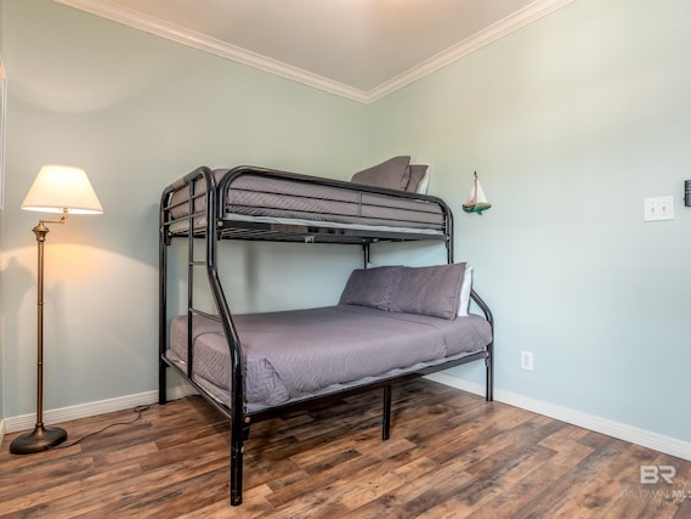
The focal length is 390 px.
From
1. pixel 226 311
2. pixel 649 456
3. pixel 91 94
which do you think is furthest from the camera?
pixel 91 94

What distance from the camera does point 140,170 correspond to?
94.5 inches

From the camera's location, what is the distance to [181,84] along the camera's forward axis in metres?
2.55

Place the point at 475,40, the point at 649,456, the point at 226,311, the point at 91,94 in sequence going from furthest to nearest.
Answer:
the point at 475,40, the point at 91,94, the point at 649,456, the point at 226,311

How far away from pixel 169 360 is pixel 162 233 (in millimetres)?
770

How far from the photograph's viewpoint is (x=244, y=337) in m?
1.82

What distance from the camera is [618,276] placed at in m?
2.06

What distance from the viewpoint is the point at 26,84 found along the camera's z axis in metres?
2.04

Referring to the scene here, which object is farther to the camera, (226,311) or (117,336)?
(117,336)

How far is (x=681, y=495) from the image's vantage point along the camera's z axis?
157 cm

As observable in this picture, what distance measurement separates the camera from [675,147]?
1.88 m

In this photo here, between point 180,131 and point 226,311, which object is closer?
point 226,311

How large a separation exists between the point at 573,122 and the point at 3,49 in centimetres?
312

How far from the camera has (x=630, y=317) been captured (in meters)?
2.02

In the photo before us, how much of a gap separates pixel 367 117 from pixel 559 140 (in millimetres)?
1829

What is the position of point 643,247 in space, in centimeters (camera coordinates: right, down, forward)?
(148, -6, 197)

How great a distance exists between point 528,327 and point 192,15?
9.35ft

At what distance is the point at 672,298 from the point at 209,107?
2.92 metres

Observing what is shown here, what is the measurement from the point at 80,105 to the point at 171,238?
0.91 meters

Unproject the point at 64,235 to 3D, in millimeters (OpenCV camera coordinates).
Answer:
(-1598, -138, 2140)

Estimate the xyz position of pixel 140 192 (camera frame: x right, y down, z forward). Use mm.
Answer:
(-1302, -422, 2398)

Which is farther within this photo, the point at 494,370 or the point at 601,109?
the point at 494,370

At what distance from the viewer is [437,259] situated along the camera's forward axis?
298 centimetres
